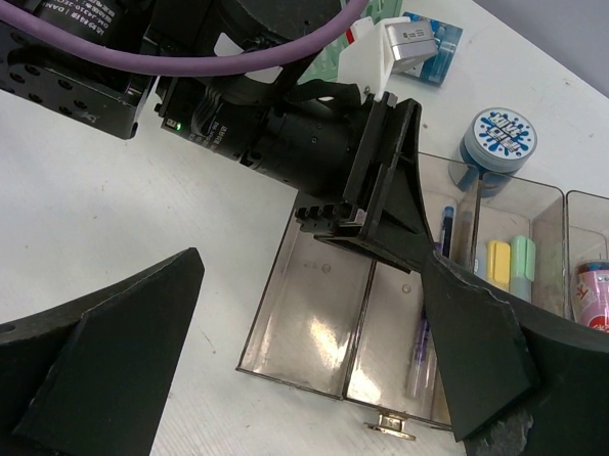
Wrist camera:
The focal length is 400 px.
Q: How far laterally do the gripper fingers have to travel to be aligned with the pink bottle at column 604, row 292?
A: 24.5 cm to the right
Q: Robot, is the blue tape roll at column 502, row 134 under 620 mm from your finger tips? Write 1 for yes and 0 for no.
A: 1
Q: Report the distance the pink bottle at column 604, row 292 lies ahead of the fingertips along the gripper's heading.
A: roughly 8.6 cm
